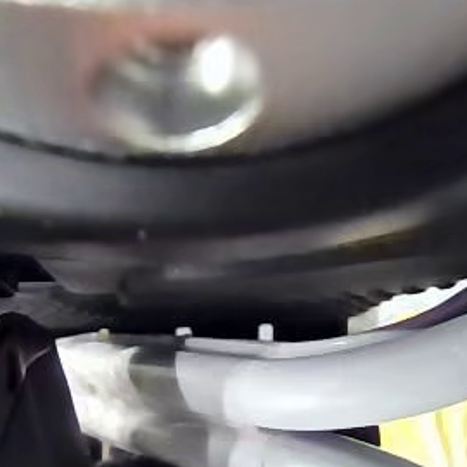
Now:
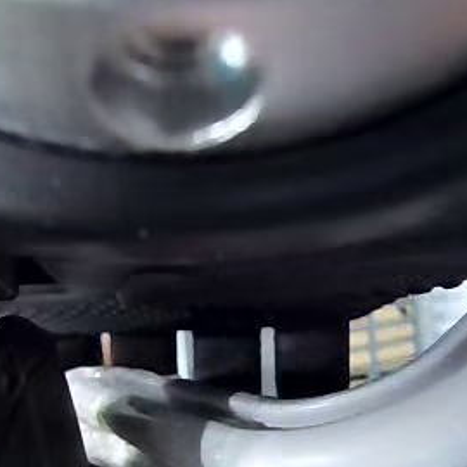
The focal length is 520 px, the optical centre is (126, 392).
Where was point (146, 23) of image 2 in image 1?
moved
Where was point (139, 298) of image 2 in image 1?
on the gripper
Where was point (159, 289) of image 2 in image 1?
on the gripper
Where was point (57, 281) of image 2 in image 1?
on the gripper
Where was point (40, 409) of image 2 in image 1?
on the gripper
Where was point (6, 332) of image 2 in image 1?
on the gripper
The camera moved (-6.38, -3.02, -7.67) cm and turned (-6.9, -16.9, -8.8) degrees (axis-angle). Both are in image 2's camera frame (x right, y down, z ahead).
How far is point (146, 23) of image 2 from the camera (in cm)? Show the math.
In image 1: it moved, so can't triangulate
Estimated depth ≈ 4.0 cm
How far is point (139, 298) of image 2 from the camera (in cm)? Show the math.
In image 1: it moves with the camera, so can't triangulate
Estimated depth ≈ 6.9 cm
